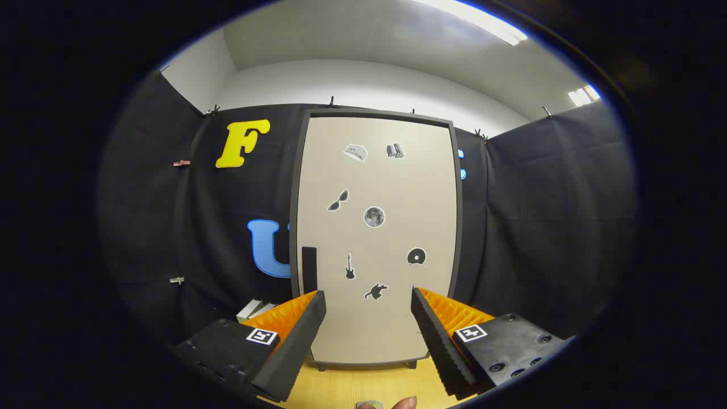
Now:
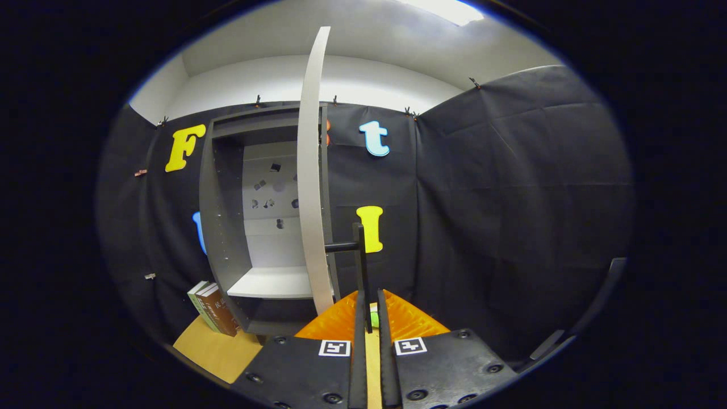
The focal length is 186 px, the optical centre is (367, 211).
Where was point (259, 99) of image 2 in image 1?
[332, 101]
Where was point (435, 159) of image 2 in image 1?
[507, 186]
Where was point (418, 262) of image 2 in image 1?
[476, 287]
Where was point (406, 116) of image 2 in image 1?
[477, 138]
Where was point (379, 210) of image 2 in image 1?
hidden
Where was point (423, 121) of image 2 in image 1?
[494, 146]
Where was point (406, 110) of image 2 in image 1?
[477, 132]
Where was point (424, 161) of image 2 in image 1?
[495, 186]
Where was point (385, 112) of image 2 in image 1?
[460, 133]
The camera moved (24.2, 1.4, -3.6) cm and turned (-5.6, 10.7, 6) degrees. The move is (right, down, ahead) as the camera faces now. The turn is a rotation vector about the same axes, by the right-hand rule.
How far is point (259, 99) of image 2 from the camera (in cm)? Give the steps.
In image 1: (332, 101)
Lens distortion: too large to triangulate
Depth by eye ≈ 83.9 cm
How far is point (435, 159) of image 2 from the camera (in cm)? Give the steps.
In image 1: (507, 186)
Lens distortion: too large to triangulate
Depth by eye ≈ 109.1 cm
